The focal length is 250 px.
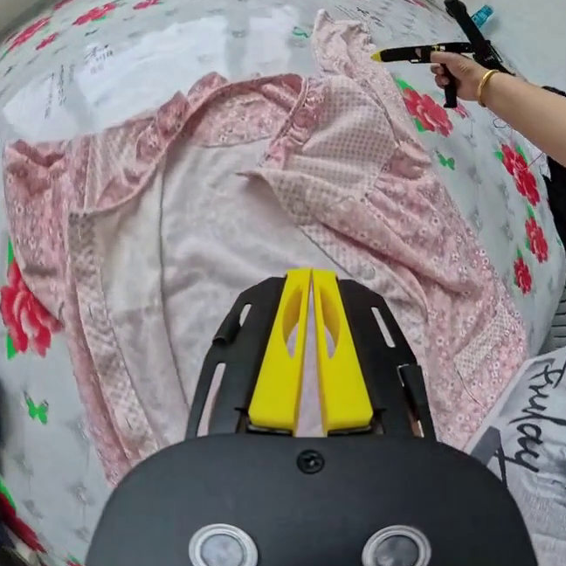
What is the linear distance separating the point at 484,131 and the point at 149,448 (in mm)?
814

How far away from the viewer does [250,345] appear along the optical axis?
0.271 feet

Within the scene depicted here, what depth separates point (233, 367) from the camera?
0.249 feet

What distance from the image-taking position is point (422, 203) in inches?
10.98

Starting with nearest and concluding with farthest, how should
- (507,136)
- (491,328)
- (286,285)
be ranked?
(286,285) → (491,328) → (507,136)

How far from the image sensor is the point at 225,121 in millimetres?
256

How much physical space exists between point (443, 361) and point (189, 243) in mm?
320

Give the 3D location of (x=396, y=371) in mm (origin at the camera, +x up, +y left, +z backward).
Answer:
(-29, -35, -70)

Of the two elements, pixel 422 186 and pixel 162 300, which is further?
pixel 422 186

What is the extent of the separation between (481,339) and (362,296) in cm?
31.1

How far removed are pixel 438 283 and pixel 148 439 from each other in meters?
0.371

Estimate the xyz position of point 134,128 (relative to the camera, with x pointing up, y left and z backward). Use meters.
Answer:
(0.168, 0.173, -0.219)

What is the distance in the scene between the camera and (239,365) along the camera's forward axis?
0.076 meters

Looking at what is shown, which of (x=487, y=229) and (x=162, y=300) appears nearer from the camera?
(x=162, y=300)

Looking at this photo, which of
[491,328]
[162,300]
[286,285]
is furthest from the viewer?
[491,328]

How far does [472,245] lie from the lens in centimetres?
29.6

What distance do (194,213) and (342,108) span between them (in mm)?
225

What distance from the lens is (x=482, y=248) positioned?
0.299 m

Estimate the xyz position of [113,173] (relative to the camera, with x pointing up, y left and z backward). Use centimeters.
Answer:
(10.9, 18.0, -21.0)

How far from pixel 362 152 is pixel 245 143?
145 mm

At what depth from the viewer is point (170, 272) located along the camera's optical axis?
0.223 m

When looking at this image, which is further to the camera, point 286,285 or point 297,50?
point 297,50

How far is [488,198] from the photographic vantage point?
335mm
